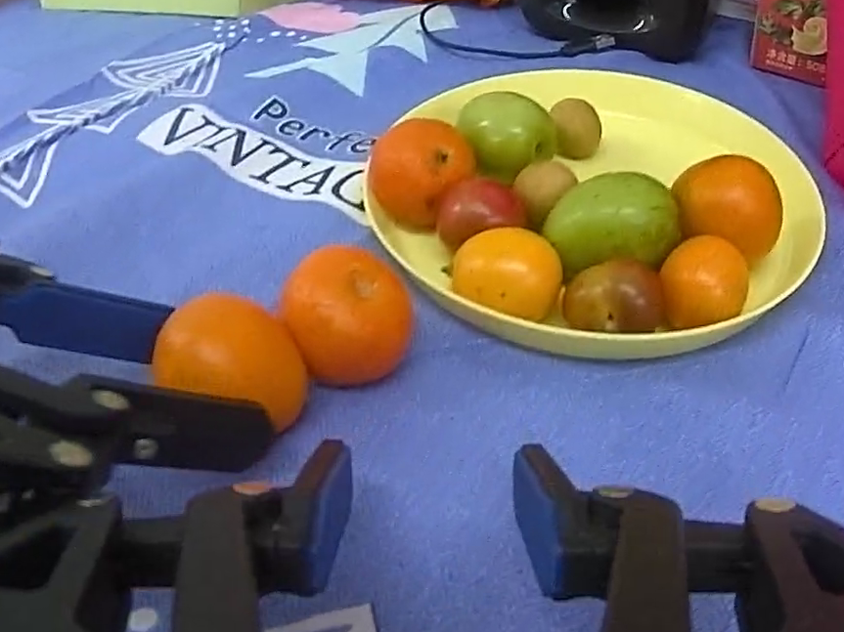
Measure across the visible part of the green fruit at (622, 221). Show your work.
Actual size ~ 4.7 cm
Endpoints: (542, 230), (677, 215)
Size in the image = sqrt((677 - 542)**2 + (230 - 215)**2) = 136 px
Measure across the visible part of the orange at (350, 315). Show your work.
Actual size ~ 4.3 cm
Endpoints: (315, 250), (383, 377)
Size in the image = sqrt((383 - 315)**2 + (377 - 250)**2) = 144 px
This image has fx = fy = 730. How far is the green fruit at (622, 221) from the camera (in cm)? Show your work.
Depth = focal length * actual size / size in the image = 730 * 4.7 / 136 = 25.2 cm
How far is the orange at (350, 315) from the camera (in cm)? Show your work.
Depth = focal length * actual size / size in the image = 730 * 4.3 / 144 = 21.8 cm
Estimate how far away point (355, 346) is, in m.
0.202
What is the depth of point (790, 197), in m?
0.273
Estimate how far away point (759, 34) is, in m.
0.382
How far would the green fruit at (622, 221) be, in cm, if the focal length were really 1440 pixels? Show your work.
Depth = focal length * actual size / size in the image = 1440 * 4.7 / 136 = 49.8 cm
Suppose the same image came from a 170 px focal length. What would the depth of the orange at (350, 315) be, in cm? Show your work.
Depth = focal length * actual size / size in the image = 170 * 4.3 / 144 = 5.1 cm
